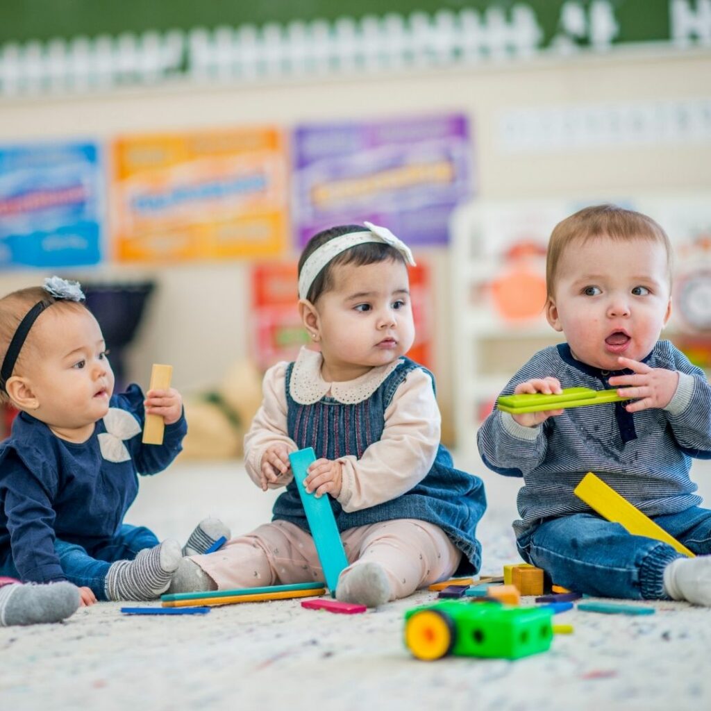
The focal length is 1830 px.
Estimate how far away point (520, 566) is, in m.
1.854
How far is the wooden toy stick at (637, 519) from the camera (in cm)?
182.4
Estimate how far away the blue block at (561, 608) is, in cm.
171.3
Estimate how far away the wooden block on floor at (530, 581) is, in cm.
182.7
